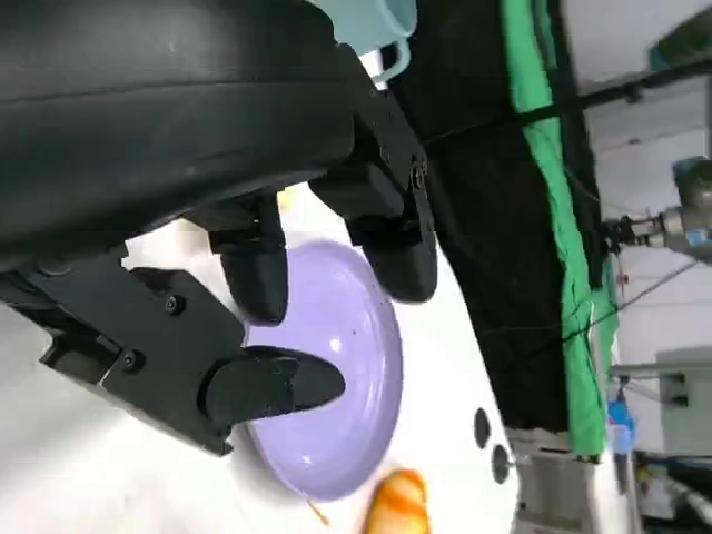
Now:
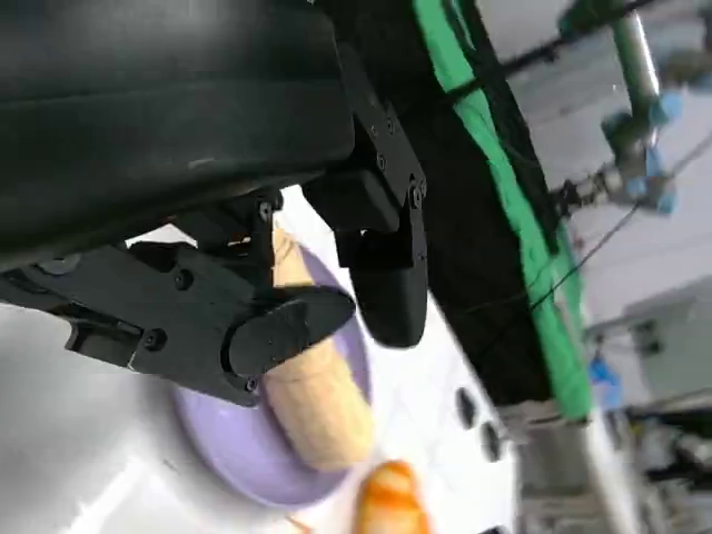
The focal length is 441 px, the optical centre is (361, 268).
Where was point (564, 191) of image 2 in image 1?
[618, 227]
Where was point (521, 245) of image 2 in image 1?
[564, 274]
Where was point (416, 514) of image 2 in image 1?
[423, 523]
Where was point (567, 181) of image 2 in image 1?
[624, 218]
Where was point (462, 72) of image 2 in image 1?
[539, 95]
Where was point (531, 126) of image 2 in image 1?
[596, 151]
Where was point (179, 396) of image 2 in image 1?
hidden
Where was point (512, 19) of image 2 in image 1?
[598, 39]
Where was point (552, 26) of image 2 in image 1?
[640, 57]
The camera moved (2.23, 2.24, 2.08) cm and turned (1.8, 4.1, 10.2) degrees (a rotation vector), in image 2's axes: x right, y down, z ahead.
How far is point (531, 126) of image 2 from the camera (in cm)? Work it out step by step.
Same point in image 1: (596, 151)
Lens distortion: small
Corrected for the turn = (596, 151) rotated by (-1.8, -4.1, -10.2) degrees = (533, 134)
Disparity in y = 134 − 126 = 8 px, too small to triangulate
Depth ≈ 171.2 cm
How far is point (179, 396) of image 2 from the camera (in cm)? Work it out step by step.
Same point in image 1: hidden, so can't triangulate
Depth ≈ 23.8 cm
